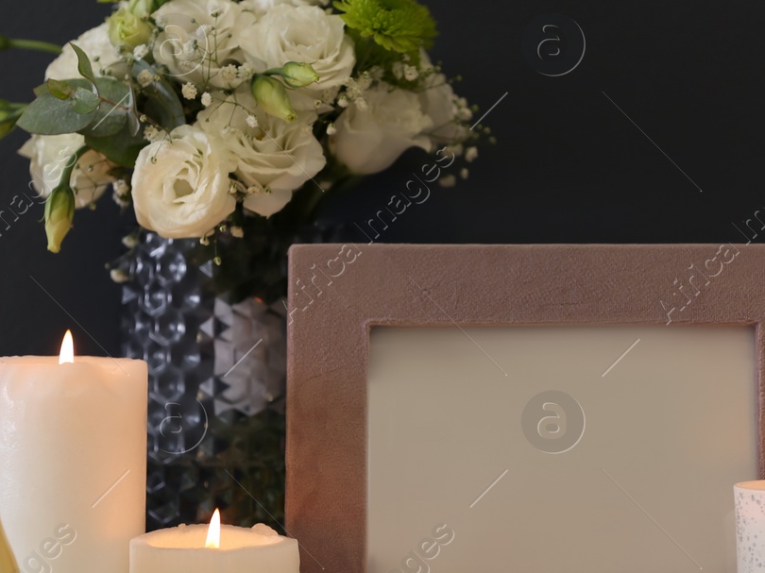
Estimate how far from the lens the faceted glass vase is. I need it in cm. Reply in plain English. Depth: 102.9cm.
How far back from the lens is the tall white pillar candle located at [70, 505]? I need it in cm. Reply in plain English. About 90.8cm.
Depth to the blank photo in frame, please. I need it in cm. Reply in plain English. Maybe 95.6cm.
